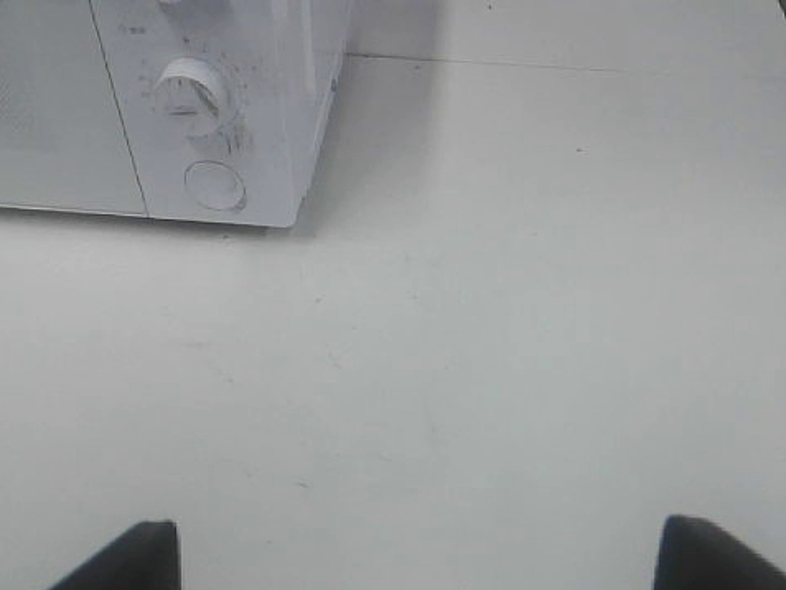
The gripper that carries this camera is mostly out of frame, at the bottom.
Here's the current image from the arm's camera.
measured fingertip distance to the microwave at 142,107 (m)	0.413
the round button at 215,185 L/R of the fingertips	left
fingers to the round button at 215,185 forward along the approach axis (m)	0.405
